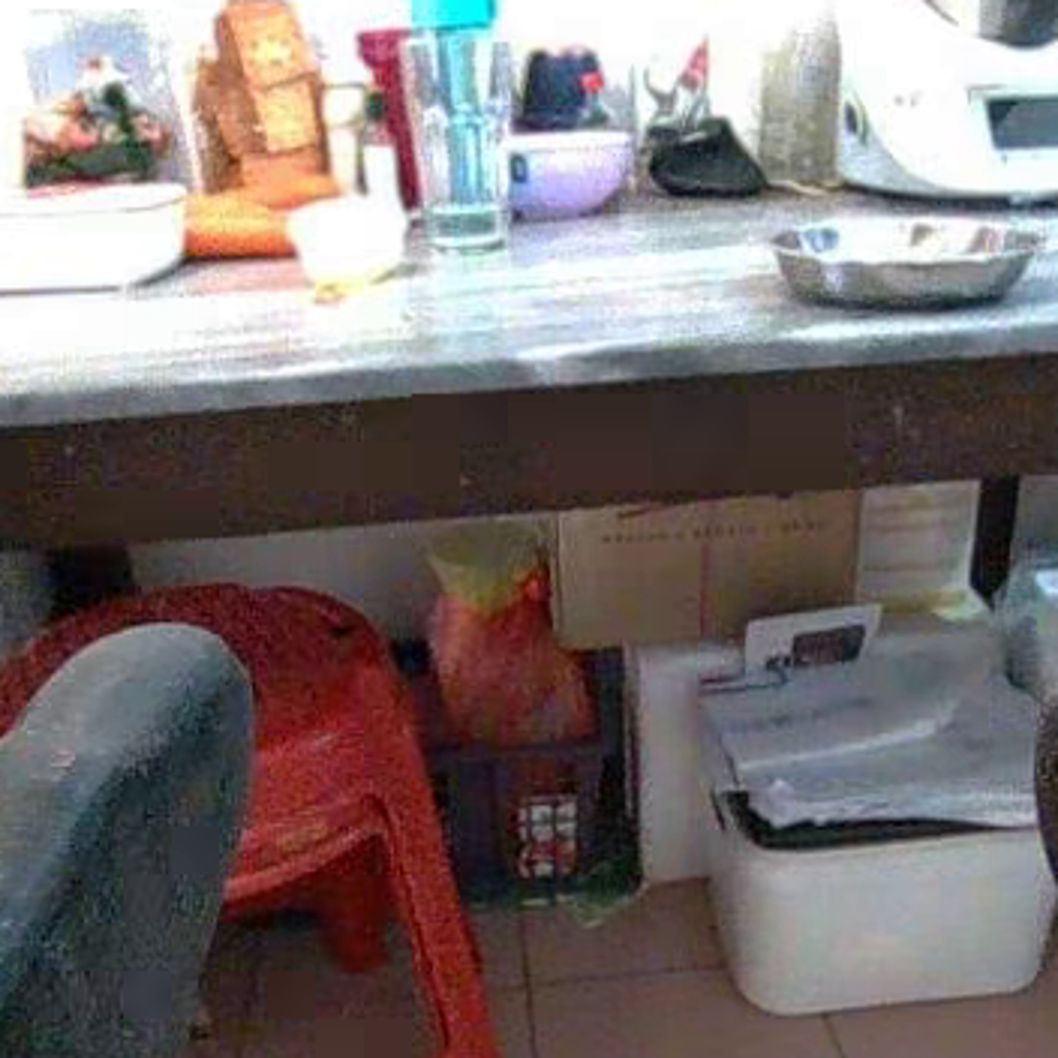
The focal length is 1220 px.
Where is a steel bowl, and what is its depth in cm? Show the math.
Position in the image: (912, 266)
Endpoints: (779, 262), (1026, 262)
Size in pixels = 1026 - 779 = 247 px
Actual size ≈ 13.2 cm
Distance = focal length × actual size / size in pixels = 1220 × 13.2 / 247 = 65.2 cm
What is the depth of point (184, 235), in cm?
92.9
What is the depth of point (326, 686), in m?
0.853
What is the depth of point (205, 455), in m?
0.658
